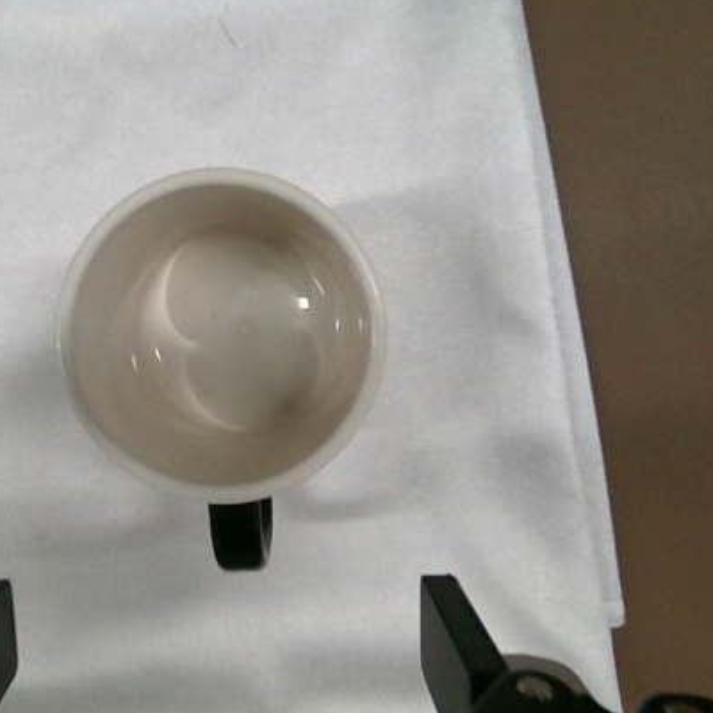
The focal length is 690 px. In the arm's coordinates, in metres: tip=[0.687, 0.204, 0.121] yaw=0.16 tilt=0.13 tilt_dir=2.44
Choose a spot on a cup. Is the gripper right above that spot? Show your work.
Cup: pixel (221, 341)
Where the gripper would land: (243, 523)
Gap right in the picture ≈ -0.015 m
Gap up in the picture ≈ 0.055 m
Picture right, in the arm's axes = (cos(yaw), sin(yaw)) = (cos(0.16), sin(0.16)) = (0.987, 0.159)
Picture up, in the arm's axes = (-sin(yaw), cos(yaw)) = (-0.159, 0.987)
Move = gap right × picture right + gap up × picture up = -0.015 × (0.987, 0.159) + 0.055 × (-0.159, 0.987) = (-0.024, 0.052) m
Goal = tip + move = (0.687, 0.204) + (-0.024, 0.052) = (0.663, 0.256) m
Distance to move = √((-0.024)² + 0.052²) = 0.057 m
Lined up (within 0.02 m)? 0.057 ≥ 0.02, so no
